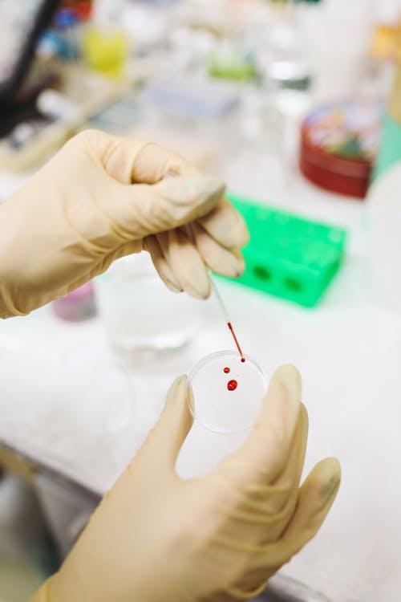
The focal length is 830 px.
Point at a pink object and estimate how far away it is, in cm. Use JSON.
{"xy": [76, 304], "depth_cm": 64.9}
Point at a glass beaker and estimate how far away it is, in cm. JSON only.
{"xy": [144, 309], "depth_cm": 62.8}
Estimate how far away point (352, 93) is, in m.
0.874
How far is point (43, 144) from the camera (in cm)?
80.8
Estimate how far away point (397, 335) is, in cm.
63.8
